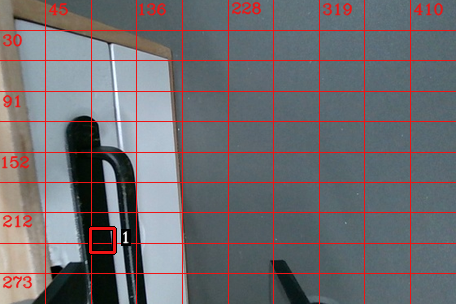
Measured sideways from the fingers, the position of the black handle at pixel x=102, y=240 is 5.7 cm to the left.
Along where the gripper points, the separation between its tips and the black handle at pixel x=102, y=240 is 5.8 cm.
